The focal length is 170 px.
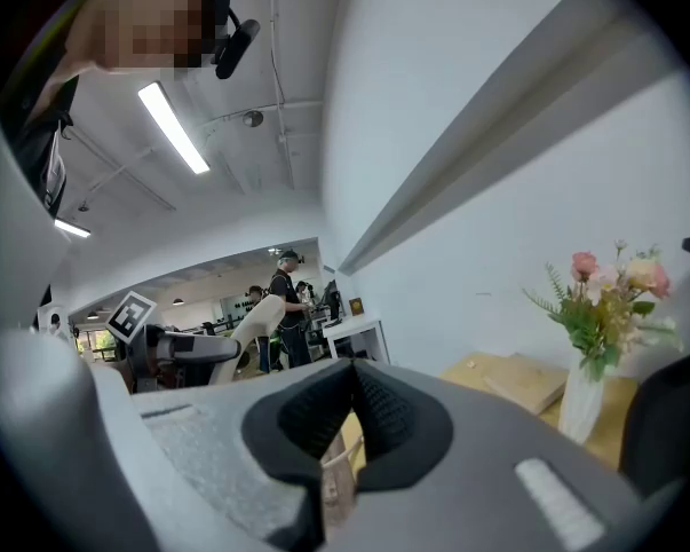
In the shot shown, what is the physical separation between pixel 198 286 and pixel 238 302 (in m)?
1.70

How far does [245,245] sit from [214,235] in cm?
71.3

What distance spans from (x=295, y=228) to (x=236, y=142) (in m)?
1.68

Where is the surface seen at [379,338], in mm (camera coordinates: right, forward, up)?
(374, 1811, -687)

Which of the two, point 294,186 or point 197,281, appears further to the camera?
point 197,281

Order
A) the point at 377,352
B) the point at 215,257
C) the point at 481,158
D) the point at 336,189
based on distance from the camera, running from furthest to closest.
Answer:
the point at 215,257
the point at 377,352
the point at 336,189
the point at 481,158

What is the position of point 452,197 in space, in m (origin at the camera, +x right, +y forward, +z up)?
(0.433, 0.589, 0.318)

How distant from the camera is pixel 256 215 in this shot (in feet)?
9.71

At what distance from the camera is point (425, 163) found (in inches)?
20.15

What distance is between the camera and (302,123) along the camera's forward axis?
5.629 feet

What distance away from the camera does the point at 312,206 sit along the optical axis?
10.266ft

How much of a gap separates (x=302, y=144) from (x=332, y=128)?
999 mm

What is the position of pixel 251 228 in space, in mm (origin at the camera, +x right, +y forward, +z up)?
(-1733, 2918, 870)

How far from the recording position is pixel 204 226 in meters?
2.79

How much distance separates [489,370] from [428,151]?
2.525 feet

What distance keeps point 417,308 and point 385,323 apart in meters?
0.71

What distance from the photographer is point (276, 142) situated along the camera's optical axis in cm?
206.5

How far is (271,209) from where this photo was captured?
301.6 cm

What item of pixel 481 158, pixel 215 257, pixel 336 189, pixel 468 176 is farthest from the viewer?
pixel 215 257

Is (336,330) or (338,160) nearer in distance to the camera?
(338,160)

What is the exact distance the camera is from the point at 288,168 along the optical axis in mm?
2533

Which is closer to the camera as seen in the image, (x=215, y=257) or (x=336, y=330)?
(x=336, y=330)

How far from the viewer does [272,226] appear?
2.98 meters
